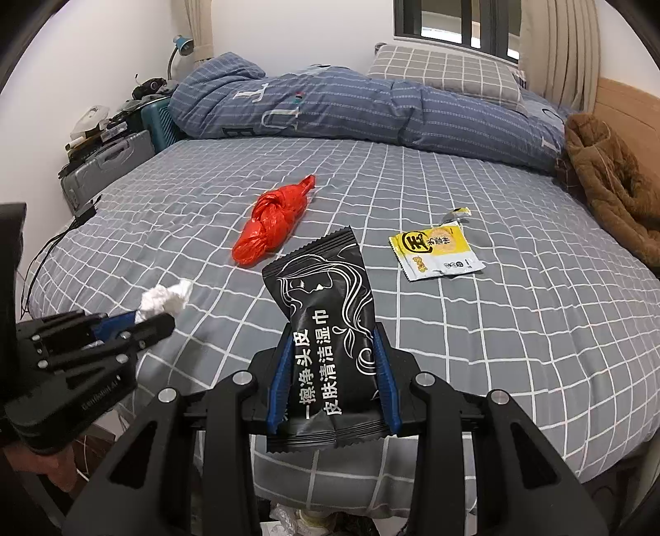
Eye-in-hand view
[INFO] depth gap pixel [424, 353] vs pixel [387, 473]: 6.6 cm
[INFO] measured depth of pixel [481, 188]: 50.6 cm
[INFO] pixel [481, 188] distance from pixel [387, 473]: 58.6 cm
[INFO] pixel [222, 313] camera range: 24.4 cm
